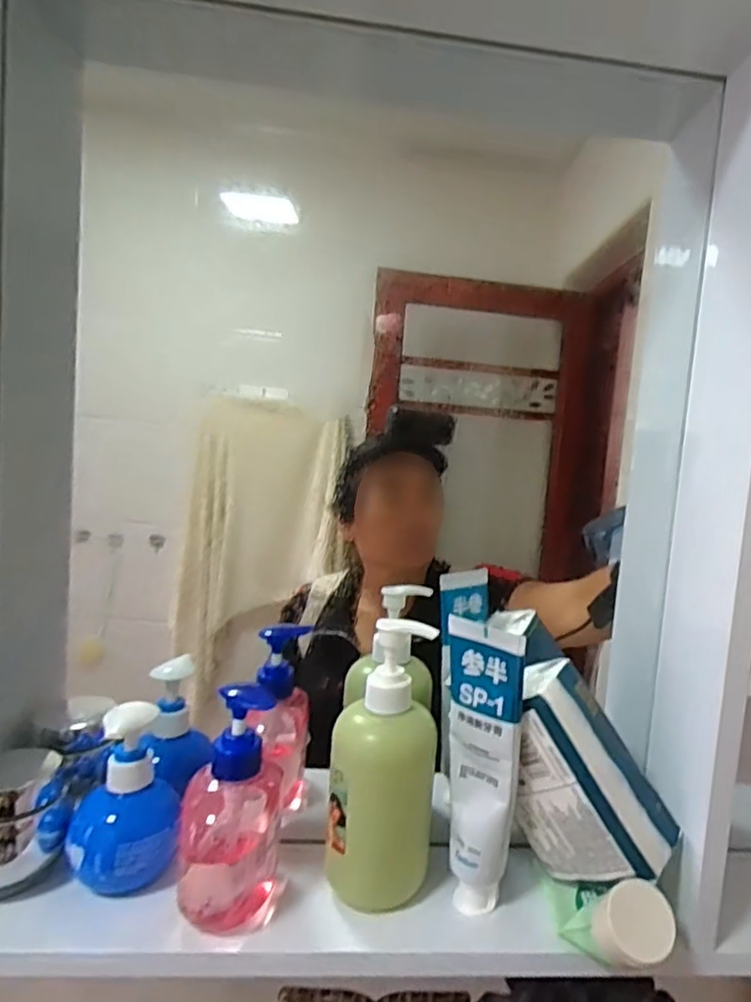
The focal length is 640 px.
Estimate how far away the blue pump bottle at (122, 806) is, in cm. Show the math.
Opposite edges: (155, 706), (93, 894)
Real span ≈ 13.2 cm
Span in the image = √((155 - 93)² + (894 - 706)²) = 198 px
Distance = focal length · real span / span in the image = 640 · 13.2 / 198 = 42.7 cm
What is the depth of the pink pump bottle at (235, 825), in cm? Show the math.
Opposite edges: (235, 685), (222, 937)
Real span ≈ 16.1 cm
Span in the image = √((235 - 222)² + (937 - 685)²) = 252 px
Distance = focal length · real span / span in the image = 640 · 16.1 / 252 = 40.9 cm
